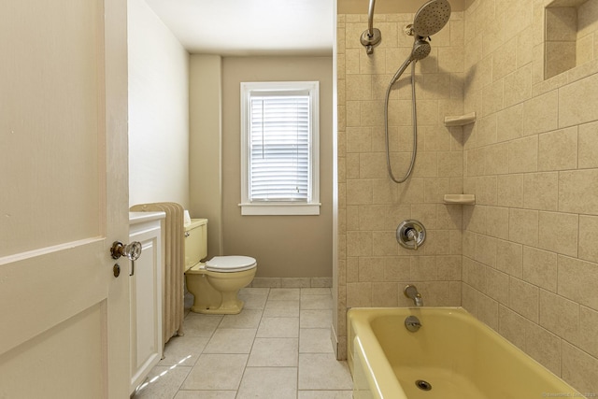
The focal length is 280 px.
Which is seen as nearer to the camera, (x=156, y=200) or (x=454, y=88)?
(x=454, y=88)

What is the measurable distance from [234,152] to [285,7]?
1.45 metres

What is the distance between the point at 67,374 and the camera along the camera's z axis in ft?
2.20

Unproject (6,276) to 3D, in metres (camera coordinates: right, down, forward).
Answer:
(-0.53, 0.14, 0.51)

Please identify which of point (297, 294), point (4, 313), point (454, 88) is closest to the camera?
point (4, 313)

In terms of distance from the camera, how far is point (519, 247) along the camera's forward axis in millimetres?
1258

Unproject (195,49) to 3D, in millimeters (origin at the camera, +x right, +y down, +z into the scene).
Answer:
(-1053, -1534, 2902)

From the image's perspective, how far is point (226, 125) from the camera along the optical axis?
10.2 feet

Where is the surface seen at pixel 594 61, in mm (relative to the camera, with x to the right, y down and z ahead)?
(956, -447, 920)

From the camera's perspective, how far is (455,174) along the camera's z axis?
5.56 ft

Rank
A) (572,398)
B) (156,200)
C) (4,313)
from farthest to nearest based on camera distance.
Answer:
(156,200), (572,398), (4,313)

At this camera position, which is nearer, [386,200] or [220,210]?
[386,200]

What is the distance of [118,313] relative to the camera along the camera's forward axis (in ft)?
2.79

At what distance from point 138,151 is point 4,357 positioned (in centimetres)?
179

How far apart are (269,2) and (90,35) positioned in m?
1.86

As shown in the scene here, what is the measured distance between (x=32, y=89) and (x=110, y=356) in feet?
2.32

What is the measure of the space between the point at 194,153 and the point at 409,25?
230 centimetres

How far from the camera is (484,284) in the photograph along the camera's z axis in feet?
4.91

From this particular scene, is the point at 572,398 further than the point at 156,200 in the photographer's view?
No

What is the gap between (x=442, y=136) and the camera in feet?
5.53

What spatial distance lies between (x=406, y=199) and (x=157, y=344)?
1679 mm

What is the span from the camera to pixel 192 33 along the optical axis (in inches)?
103

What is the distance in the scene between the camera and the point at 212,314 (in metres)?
2.43
